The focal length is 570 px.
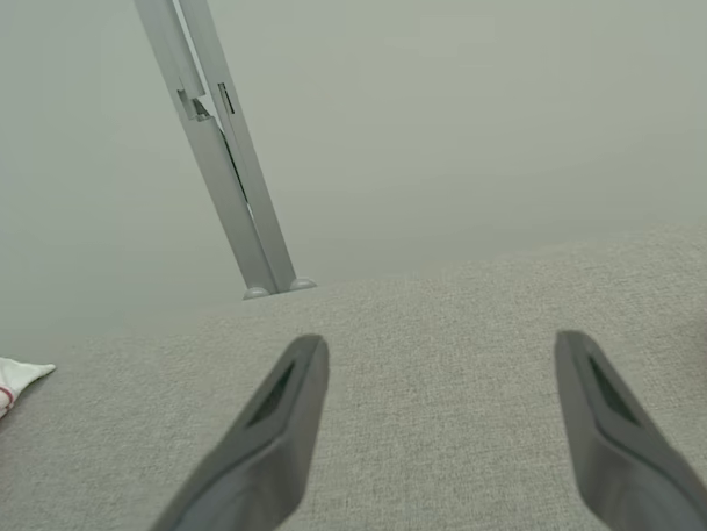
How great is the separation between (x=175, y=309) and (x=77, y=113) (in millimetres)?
278

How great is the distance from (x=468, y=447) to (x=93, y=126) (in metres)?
0.655

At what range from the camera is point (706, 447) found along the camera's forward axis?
22.2 centimetres

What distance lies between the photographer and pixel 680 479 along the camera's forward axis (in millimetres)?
70

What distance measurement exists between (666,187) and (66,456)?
689 mm

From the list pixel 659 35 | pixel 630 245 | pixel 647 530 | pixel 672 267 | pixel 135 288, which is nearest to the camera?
pixel 647 530

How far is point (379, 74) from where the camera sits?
0.675 meters

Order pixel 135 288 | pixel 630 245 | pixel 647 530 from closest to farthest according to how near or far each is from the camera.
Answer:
pixel 647 530
pixel 630 245
pixel 135 288

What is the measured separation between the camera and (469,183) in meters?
0.717

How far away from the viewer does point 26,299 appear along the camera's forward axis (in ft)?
2.823

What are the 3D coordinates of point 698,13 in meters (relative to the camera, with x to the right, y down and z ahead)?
(0.377, -0.278, 0.606)

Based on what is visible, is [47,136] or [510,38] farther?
[47,136]

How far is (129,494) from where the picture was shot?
0.934ft

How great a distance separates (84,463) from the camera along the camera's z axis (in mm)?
317

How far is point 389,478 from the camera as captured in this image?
0.251 m

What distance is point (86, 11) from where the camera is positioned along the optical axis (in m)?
0.684

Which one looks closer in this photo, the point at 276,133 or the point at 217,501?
the point at 217,501

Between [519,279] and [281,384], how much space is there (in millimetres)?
323

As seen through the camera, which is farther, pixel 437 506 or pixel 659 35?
pixel 659 35

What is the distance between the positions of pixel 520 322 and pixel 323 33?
45.7 cm

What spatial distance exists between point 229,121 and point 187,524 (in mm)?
690

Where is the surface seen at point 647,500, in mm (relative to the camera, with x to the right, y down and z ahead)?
(38, 31, 69)

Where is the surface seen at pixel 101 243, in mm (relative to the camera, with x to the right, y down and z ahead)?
(-332, -27, 809)
